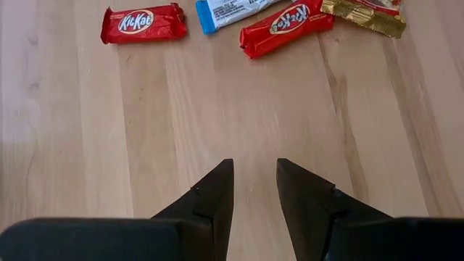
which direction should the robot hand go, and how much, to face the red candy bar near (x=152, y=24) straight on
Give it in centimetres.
Left 8.5 centimetres, then up 7.6 centimetres
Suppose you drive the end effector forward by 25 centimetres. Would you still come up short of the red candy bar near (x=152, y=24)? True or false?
False
